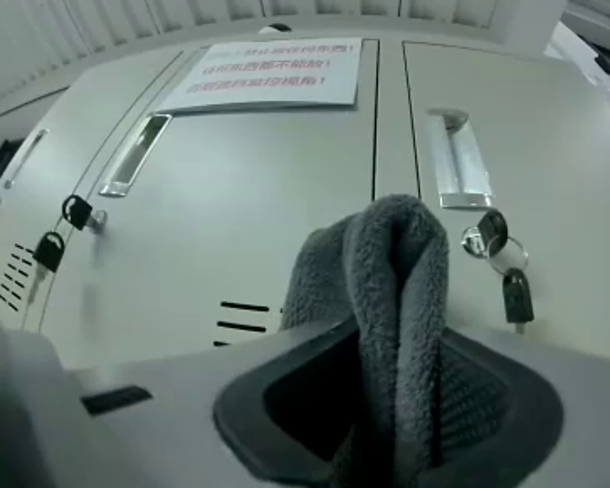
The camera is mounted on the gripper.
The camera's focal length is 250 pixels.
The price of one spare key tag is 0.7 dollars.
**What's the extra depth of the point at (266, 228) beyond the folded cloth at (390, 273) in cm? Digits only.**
8.5

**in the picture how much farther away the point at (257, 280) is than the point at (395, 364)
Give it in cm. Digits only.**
7.1

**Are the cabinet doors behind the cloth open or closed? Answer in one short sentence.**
The cabinet doors are closed.

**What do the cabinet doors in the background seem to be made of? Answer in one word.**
Metal

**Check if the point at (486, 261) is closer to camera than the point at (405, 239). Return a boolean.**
false

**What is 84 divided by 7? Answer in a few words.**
12

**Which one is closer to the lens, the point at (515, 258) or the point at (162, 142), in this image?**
point at (515, 258)

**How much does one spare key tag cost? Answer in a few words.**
0.7 dollars

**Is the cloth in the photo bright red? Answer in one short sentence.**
No, the cloth is grey.

